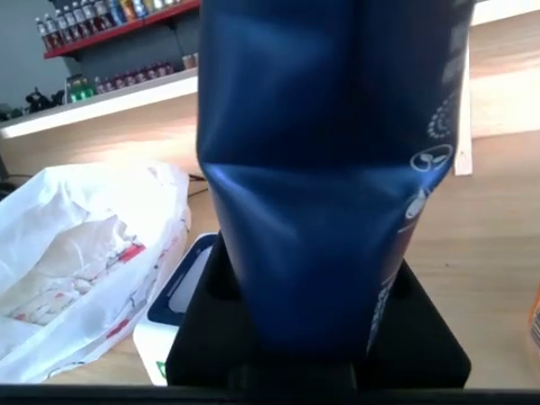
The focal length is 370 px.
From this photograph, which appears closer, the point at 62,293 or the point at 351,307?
the point at 351,307

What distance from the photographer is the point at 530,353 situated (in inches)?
9.02

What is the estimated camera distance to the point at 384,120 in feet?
0.15

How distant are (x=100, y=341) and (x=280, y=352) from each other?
31.2 centimetres

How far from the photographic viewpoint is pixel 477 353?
23.8 cm

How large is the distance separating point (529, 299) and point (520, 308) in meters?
0.01

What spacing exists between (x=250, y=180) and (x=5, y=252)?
0.53 meters

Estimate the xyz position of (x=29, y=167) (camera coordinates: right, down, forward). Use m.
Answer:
(-0.538, -0.079, 0.824)

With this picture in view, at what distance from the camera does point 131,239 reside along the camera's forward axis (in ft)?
1.64

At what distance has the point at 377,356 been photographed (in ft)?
0.23

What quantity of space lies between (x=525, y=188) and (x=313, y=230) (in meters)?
0.40

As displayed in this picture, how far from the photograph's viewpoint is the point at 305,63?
44 millimetres

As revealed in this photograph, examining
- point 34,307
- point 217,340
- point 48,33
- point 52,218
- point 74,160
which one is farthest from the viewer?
point 48,33

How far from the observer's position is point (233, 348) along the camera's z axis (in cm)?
7.0

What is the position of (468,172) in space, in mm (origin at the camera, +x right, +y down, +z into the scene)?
(227, -34, 420)

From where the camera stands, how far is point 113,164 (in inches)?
20.44

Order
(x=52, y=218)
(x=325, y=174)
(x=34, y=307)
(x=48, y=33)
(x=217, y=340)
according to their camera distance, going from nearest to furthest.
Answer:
(x=325, y=174), (x=217, y=340), (x=34, y=307), (x=52, y=218), (x=48, y=33)

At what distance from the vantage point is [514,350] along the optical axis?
23.3 cm

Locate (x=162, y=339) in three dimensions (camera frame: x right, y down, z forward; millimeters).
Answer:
(-72, 92, 248)

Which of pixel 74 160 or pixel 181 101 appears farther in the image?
pixel 74 160

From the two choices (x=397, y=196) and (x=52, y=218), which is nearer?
(x=397, y=196)

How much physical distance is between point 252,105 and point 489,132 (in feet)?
1.71

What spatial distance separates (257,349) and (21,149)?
915 millimetres
